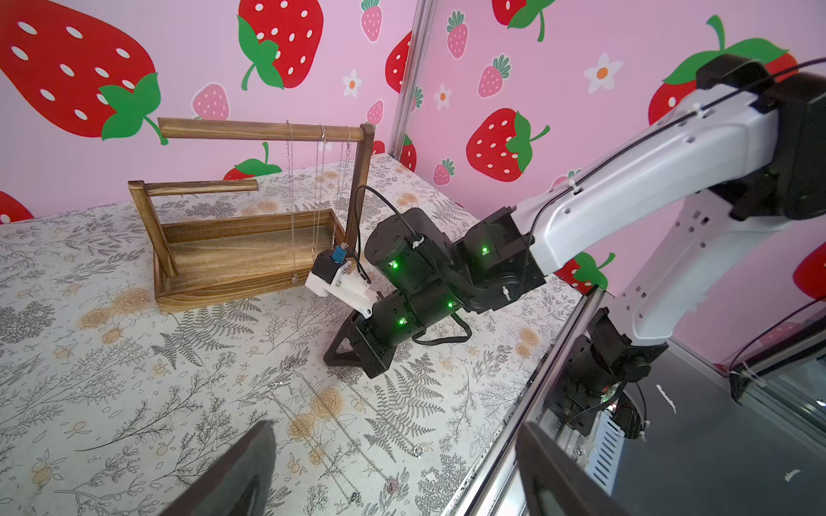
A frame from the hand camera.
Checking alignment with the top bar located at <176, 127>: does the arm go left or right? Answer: Pretty sure it's left.
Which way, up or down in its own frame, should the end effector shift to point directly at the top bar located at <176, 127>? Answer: Go up.
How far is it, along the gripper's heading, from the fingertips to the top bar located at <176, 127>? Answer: About 25.3 cm, forward only.
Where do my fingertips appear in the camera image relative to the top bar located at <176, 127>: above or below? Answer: The fingertips appear below the top bar located at <176, 127> in the camera image.
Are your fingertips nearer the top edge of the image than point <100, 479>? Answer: Yes.
